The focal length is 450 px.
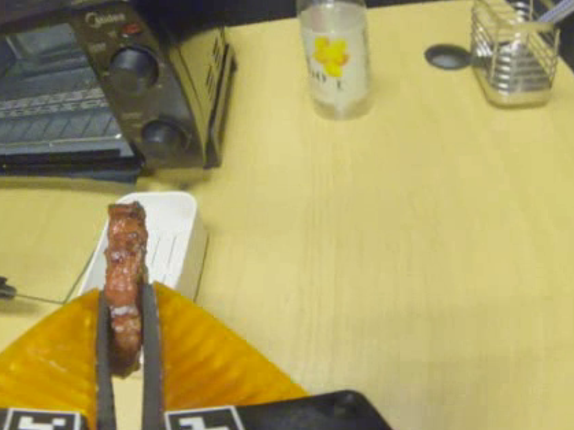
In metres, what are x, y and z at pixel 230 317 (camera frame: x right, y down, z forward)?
(-0.034, 0.081, 0.300)

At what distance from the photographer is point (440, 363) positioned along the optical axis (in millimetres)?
260

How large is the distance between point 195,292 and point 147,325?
0.640ft

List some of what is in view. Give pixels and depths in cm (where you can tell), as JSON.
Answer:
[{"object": "clear glass bottle", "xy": [333, 23]}, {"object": "white rectangular dish", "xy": [171, 240], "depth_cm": 29.7}, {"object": "small wire basket", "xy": [514, 45]}, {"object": "wooden table", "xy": [444, 262], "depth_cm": 31.1}, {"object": "black electric oven", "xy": [60, 69], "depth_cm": 47.8}]

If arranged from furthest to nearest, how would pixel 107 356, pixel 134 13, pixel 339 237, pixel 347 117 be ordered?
pixel 347 117, pixel 339 237, pixel 134 13, pixel 107 356

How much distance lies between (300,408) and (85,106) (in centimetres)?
44.4

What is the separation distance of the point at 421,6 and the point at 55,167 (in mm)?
543

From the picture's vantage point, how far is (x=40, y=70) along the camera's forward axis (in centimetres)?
48.6

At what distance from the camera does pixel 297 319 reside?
0.969ft

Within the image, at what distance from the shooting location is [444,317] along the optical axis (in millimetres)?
282

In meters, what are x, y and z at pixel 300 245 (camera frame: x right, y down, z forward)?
(0.011, 0.026, 0.335)

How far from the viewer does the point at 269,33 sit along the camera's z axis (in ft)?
1.821

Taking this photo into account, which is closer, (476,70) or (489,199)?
(489,199)

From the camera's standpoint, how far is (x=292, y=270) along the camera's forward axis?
32.2 centimetres

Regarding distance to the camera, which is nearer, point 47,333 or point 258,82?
point 47,333

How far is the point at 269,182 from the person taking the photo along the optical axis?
1.249ft

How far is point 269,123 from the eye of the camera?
17.05 inches
